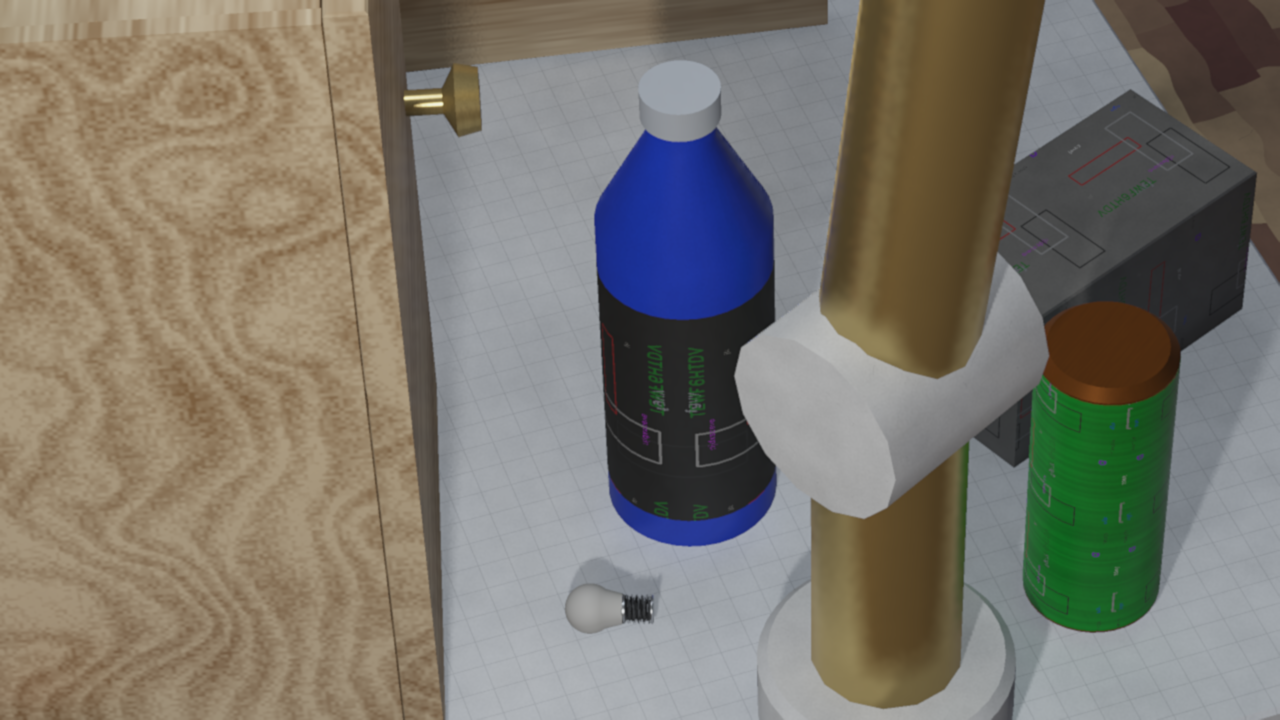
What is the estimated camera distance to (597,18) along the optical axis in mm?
1729

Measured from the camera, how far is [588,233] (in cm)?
166.2

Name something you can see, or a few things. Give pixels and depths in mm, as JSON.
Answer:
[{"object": "bulb", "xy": [605, 608], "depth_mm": 1490}]

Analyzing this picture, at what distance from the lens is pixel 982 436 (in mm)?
1562

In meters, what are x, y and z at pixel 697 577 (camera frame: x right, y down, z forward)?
(0.023, 0.085, 1.521)

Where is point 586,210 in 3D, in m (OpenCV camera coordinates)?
(-0.023, -0.064, 1.672)

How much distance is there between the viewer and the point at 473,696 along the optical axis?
1.482 metres

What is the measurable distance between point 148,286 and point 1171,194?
1.537 ft

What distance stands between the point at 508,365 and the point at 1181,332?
0.277 m

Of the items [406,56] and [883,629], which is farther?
[406,56]

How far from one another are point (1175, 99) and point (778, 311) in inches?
60.56

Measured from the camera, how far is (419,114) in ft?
4.749

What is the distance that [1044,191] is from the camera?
5.106ft

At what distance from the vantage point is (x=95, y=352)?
129.4cm

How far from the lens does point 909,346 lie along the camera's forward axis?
128.7cm

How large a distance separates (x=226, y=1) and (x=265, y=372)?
150 mm

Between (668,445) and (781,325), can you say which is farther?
(668,445)

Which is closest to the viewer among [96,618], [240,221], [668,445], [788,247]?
[240,221]
